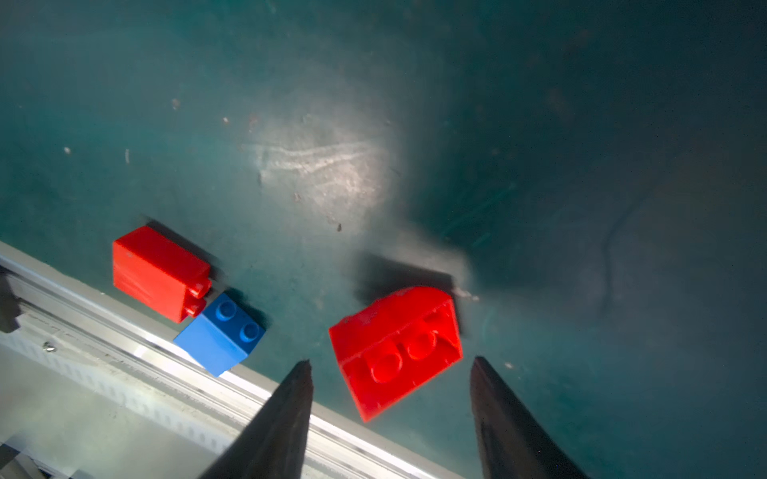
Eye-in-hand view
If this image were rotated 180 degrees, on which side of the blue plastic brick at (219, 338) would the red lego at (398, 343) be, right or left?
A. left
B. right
A

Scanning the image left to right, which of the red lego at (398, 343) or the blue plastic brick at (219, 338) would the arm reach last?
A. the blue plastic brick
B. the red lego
B

